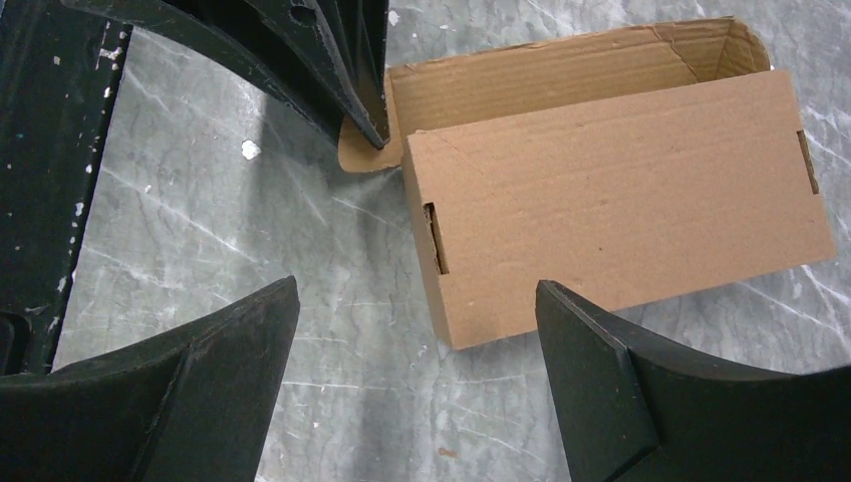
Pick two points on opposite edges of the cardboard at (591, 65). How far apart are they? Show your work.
Actual size ≈ 20.6 cm
Edge pixels: (341, 130), (745, 26)
Size in the image = √((745 − 341)² + (130 − 26)²) = 417 px
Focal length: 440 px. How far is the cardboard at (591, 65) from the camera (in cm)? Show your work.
Depth = focal length × actual size ÷ size in the image = 440 × 20.6 ÷ 417 = 21.7 cm
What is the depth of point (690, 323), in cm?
24.1
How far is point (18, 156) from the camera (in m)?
0.216
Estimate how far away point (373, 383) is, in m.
0.223
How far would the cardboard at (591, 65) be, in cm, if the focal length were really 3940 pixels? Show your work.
Depth = focal length × actual size ÷ size in the image = 3940 × 20.6 ÷ 417 = 194.6 cm
